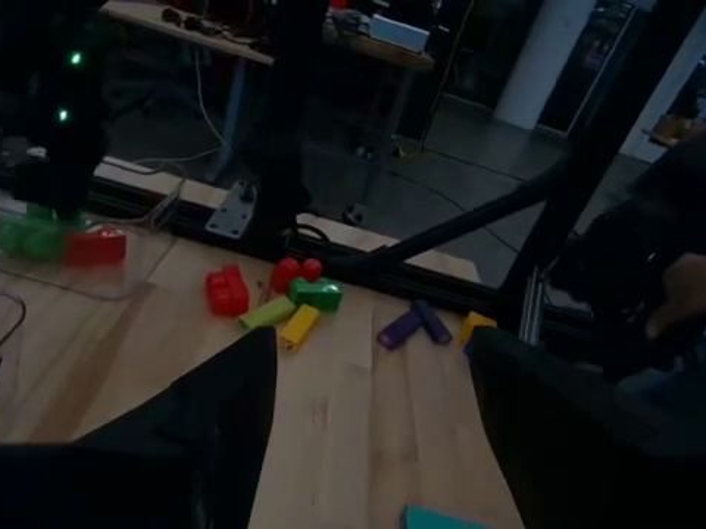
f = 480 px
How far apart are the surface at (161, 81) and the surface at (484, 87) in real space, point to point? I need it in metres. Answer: Around 3.610m
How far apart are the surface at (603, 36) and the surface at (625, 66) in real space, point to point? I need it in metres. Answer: Around 5.684m
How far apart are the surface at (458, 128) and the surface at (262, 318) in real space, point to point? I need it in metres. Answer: Around 5.010m
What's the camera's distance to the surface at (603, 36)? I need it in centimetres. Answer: Around 519.7cm
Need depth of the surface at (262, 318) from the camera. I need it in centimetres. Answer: Around 53.8cm
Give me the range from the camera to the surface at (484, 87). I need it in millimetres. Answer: Around 5532mm
